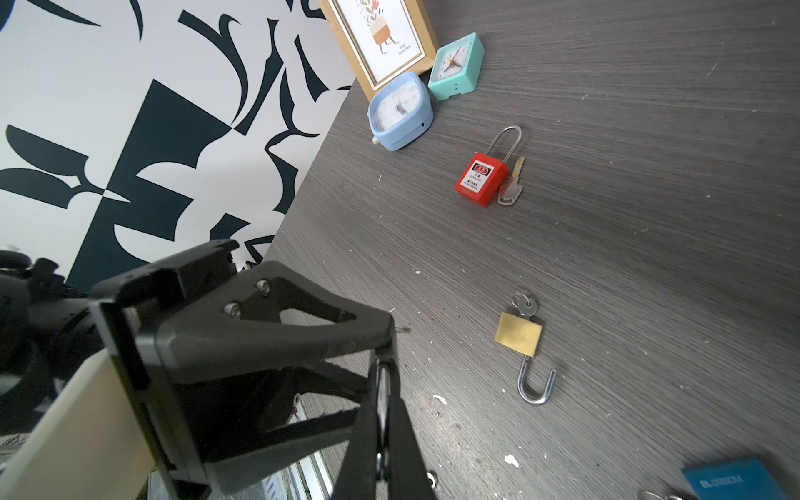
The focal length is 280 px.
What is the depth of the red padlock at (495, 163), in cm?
31.1
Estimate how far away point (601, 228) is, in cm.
23.7
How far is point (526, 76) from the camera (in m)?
0.328
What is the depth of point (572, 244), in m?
0.248
